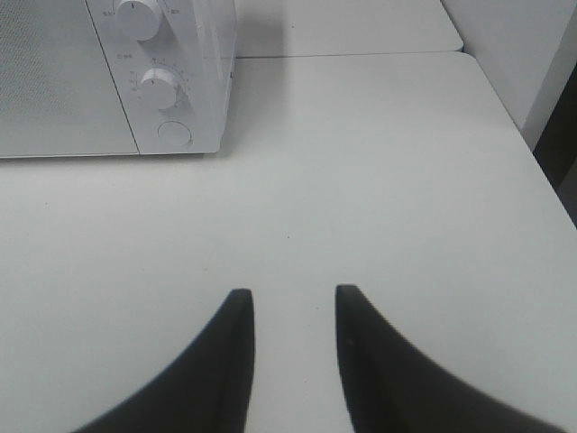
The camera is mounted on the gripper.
To grasp the round button at <175, 134>, the gripper must open about 3.6 cm.
